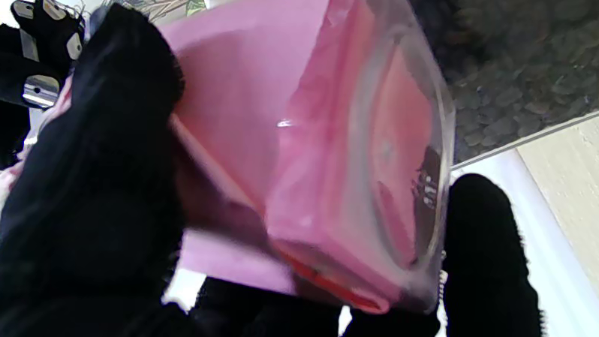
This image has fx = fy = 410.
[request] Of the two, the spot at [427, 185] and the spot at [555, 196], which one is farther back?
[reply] The spot at [555, 196] lies farther out.
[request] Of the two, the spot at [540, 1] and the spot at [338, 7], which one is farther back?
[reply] The spot at [540, 1] lies farther out.
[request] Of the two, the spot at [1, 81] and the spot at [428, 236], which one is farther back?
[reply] The spot at [1, 81] lies farther out.
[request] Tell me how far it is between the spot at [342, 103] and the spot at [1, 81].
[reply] About 17 cm.
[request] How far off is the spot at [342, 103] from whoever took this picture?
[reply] It's about 8 cm away.
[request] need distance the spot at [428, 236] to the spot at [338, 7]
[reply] Approximately 6 cm.
